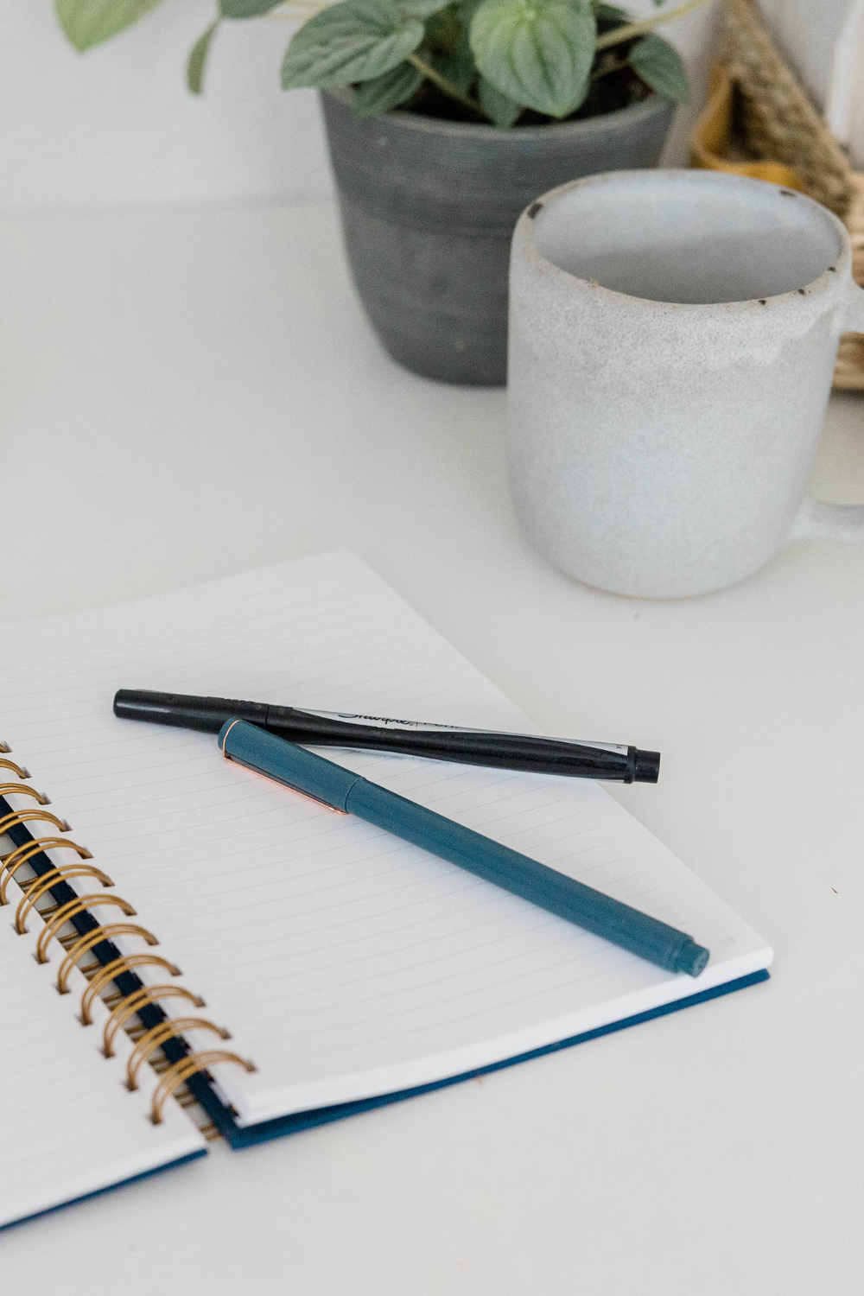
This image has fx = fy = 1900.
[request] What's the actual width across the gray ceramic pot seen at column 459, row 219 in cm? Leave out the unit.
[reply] 11.2
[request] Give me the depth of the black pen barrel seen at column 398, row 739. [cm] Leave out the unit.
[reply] 46.8
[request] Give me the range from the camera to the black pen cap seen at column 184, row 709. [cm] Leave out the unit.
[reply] 47.3
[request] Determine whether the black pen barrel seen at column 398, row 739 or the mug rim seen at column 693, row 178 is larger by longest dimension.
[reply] black pen barrel
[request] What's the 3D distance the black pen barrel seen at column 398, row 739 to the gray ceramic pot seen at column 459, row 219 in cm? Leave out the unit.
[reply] 19.9
